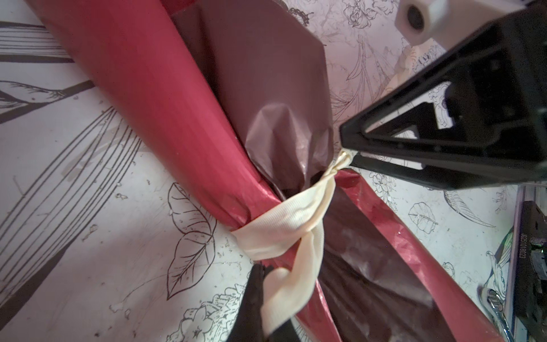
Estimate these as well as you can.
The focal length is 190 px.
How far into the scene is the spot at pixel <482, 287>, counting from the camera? 23.0 centimeters
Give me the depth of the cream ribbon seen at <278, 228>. 9.3 centimeters
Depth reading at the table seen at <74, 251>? 10.6 centimeters
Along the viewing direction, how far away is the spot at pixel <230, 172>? 9.0 centimeters
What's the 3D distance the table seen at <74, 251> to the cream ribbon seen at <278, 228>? 11.3 centimeters
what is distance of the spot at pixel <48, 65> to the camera 12.3 centimeters
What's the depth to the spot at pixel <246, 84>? 9.4 centimeters
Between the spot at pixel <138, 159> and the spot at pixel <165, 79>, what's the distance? 6.8 centimeters
